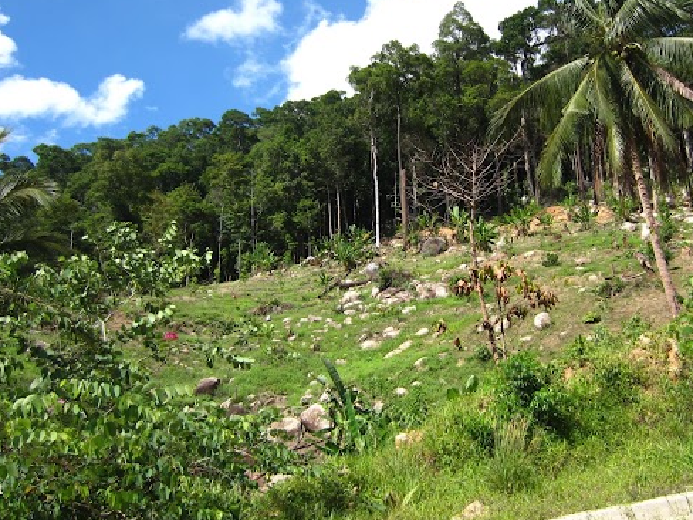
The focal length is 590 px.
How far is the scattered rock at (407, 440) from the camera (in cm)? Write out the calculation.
Opposite edges: (394, 441), (423, 436)
Actual size ~ 30.6 cm
Size in the image = sqrt((423 - 394)**2 + (441 - 436)**2) = 29 px
Distance = focal length * actual size / size in the image = 590 * 30.6 / 29 = 622.6 cm
